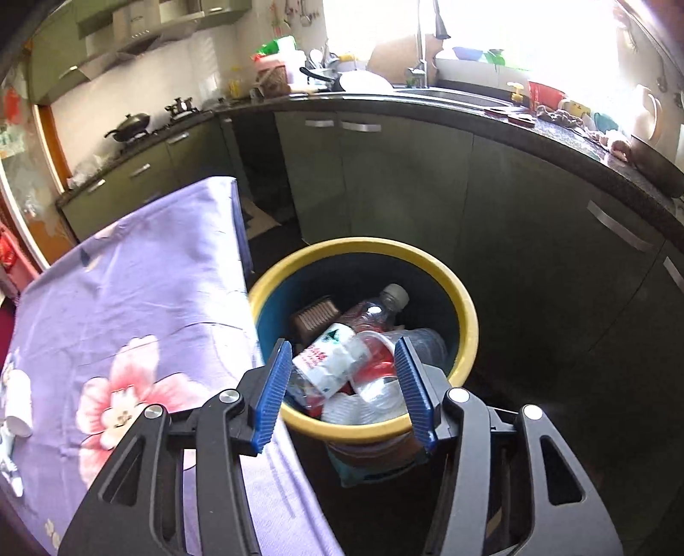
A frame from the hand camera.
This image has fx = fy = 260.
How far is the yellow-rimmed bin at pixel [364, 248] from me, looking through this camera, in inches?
12.5in
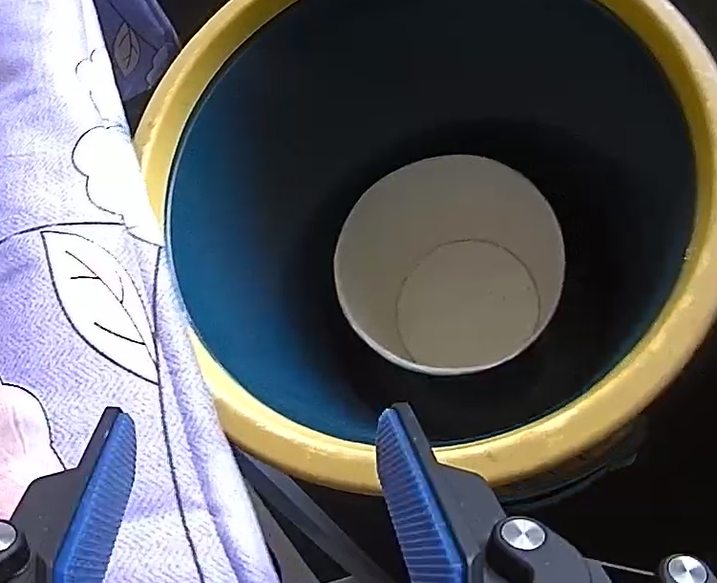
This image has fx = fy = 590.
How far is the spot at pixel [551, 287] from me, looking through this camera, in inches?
12.2in
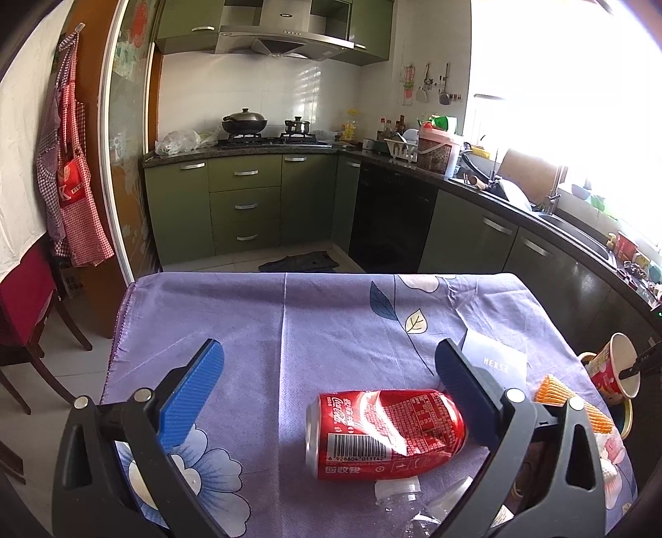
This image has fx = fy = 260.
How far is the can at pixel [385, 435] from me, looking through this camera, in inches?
5.3in
